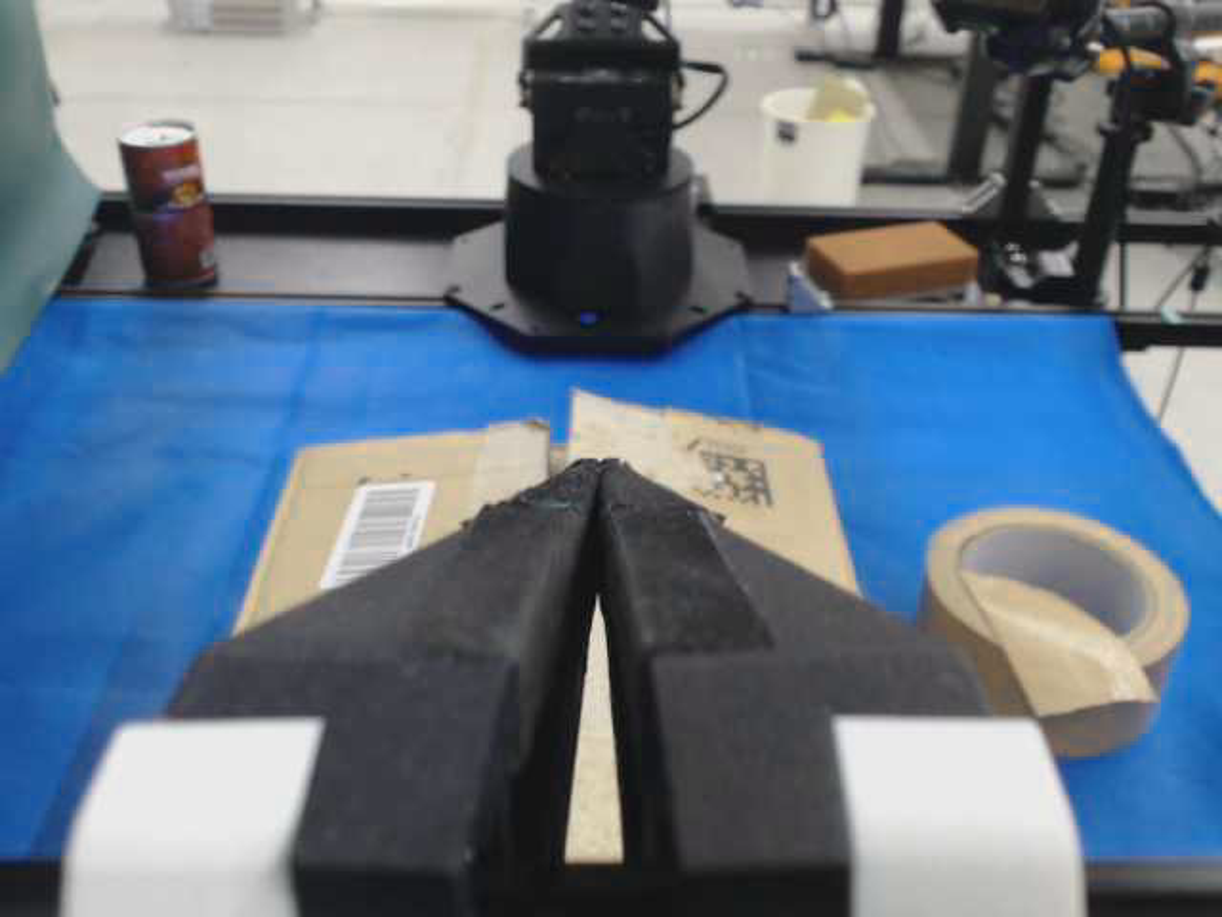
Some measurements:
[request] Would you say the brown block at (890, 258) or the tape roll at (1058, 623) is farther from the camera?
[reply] The brown block, it's more distant.
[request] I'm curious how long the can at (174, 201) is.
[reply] 114mm or so.
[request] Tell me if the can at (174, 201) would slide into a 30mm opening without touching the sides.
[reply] No
